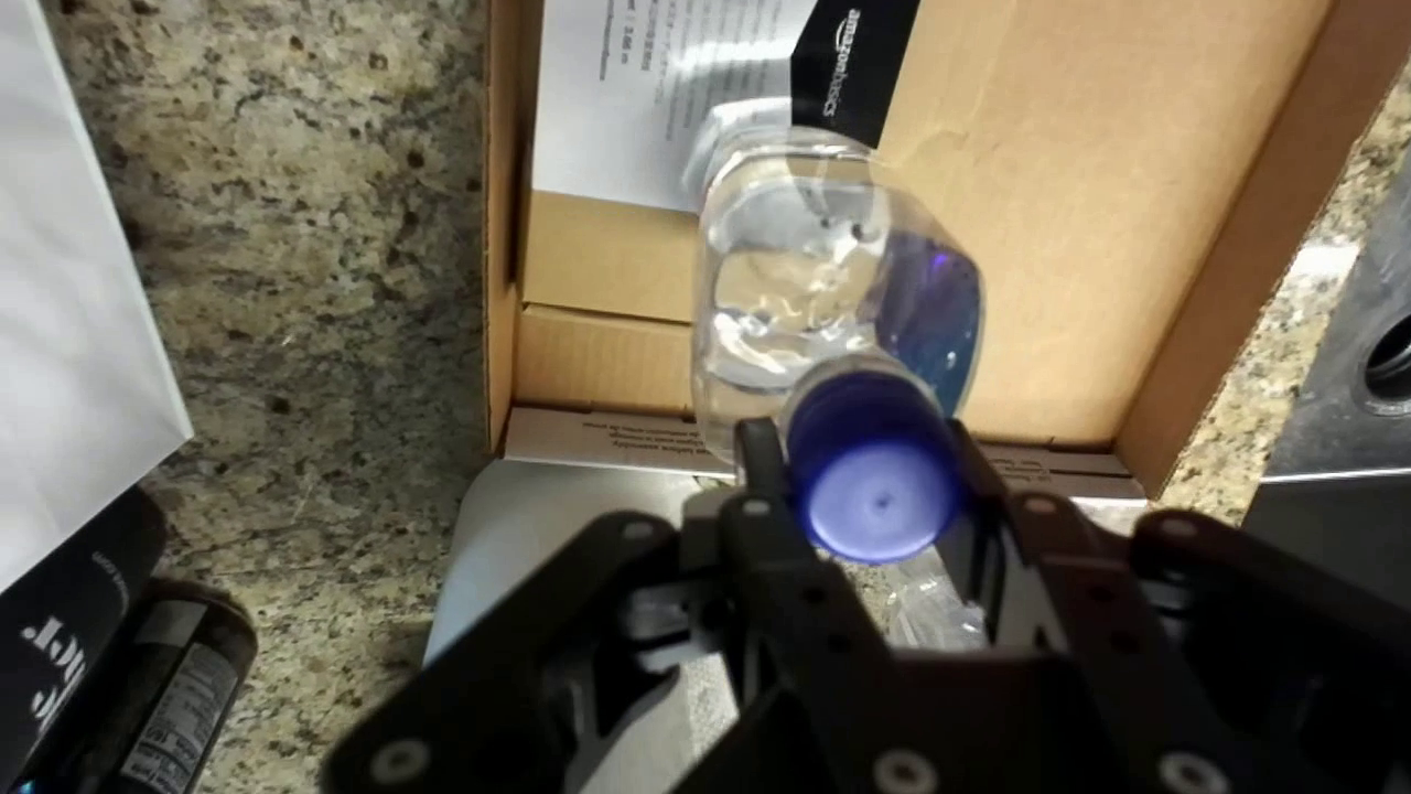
**If I'm looking through this camera, how far away is the shallow cardboard tray? I need it in cm. Digits only.**
35.7

**camera to the blue cap distance pls
I need it in cm. Digits only.**
14.3

**How wide does the hand have to open to take the blue cap? I need it in cm. Digits only.**
2.8

